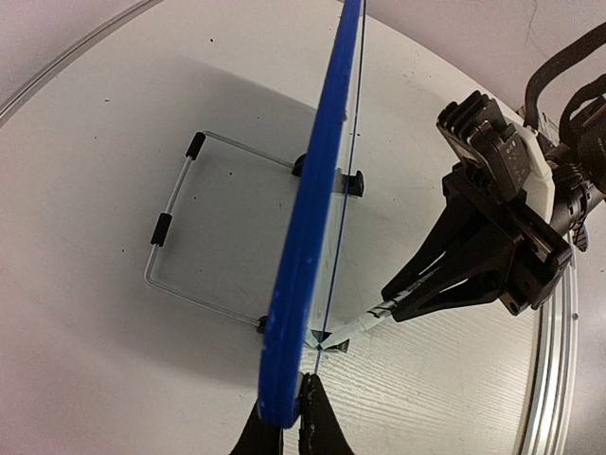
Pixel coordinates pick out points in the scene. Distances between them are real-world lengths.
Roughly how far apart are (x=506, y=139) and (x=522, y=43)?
1.974 ft

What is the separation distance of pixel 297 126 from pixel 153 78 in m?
0.181

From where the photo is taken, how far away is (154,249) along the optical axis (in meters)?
0.250

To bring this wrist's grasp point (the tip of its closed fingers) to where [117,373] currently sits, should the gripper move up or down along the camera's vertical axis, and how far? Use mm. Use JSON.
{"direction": "down", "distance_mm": 64}

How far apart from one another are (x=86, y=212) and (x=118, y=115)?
0.117m

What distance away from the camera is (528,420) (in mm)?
268

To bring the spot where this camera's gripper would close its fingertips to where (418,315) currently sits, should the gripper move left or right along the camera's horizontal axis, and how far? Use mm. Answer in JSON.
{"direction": "right", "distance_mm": 77}

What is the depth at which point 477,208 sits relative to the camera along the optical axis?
0.170m

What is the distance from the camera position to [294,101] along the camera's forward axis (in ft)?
1.203

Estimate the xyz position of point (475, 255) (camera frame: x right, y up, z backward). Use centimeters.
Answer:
(10.1, -1.9, -16.1)

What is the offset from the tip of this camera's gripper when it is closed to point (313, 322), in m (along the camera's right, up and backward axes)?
(0.015, -0.032, -0.166)

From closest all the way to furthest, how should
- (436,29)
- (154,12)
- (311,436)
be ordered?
(311,436) → (154,12) → (436,29)

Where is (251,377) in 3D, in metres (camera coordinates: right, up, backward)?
(-0.034, -0.121, -0.230)

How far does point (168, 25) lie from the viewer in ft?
1.245

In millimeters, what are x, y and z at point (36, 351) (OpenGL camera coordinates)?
(-207, -104, -186)

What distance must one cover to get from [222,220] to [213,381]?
5.36 inches

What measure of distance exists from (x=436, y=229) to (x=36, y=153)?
36.6 centimetres

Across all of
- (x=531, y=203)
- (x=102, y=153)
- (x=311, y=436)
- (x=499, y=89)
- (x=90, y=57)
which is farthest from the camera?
(x=499, y=89)

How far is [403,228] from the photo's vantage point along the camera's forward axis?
0.330 metres

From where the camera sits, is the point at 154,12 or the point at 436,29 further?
the point at 436,29

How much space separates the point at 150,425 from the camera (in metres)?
0.192

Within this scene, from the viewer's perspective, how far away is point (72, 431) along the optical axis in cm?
16.9

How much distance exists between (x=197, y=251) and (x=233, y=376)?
10.6cm

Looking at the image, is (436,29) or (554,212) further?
(436,29)

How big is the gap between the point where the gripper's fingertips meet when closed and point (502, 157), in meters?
0.116

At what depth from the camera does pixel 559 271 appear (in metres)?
0.136

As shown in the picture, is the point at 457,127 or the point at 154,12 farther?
the point at 154,12
